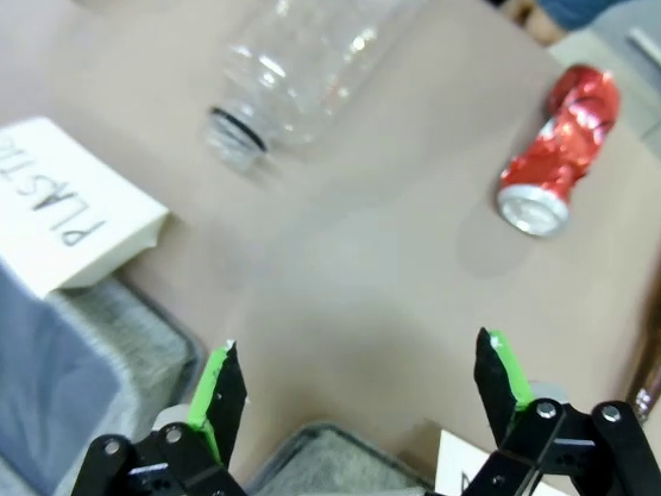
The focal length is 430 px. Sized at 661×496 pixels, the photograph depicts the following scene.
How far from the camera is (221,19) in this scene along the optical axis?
0.29 metres

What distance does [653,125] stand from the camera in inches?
51.60

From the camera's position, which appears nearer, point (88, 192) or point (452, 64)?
point (88, 192)

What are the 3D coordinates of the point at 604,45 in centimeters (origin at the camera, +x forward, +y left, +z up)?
(130.8, -105.3, 78.3)

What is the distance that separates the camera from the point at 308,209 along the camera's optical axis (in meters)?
0.28

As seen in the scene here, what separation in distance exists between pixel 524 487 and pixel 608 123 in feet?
0.92

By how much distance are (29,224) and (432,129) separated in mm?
260

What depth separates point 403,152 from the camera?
290 mm

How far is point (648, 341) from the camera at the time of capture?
269 millimetres

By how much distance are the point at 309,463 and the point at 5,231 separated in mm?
216

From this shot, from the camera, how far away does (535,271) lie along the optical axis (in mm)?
289

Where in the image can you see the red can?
[556, 149]

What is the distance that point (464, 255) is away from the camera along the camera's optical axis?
0.29 metres

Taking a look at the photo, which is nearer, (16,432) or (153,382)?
(153,382)

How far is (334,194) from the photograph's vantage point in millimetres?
284

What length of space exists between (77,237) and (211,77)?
0.503 ft

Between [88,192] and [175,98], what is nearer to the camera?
[88,192]

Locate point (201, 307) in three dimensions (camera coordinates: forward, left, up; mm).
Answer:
(272, 84, -38)
